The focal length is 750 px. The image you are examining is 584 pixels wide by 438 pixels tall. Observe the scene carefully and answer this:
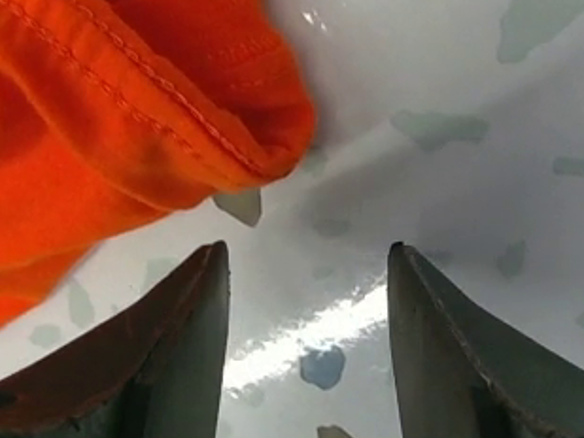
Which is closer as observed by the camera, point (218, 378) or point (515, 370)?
point (515, 370)

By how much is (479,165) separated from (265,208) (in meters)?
0.049

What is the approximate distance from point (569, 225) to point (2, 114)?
12.7 cm

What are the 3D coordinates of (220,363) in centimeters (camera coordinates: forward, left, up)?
(14.0, 1.3, -2.7)

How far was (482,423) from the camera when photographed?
7.0 cm

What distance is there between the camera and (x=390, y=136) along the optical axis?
0.150 meters

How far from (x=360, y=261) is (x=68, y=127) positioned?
0.221ft

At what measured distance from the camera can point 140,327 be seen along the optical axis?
10.2cm

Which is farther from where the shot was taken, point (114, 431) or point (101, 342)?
point (101, 342)

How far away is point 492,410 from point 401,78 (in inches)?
3.39

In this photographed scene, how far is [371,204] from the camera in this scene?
0.156 m

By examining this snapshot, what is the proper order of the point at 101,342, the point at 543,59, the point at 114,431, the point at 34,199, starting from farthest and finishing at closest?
the point at 34,199, the point at 543,59, the point at 101,342, the point at 114,431

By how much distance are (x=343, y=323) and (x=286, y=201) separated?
0.031m

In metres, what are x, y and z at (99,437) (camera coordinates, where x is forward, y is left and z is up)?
(0.065, 0.016, -0.019)

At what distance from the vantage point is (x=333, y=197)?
0.159 m

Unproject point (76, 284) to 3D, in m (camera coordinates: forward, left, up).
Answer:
(0.196, 0.056, -0.017)

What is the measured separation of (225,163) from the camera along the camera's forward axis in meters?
0.143

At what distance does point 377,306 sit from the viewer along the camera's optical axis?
0.164m

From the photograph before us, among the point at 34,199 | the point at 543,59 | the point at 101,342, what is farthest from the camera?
the point at 34,199

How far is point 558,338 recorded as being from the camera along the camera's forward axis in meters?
0.151

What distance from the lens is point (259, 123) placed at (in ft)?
0.492

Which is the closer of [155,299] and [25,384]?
[25,384]

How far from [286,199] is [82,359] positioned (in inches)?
3.13
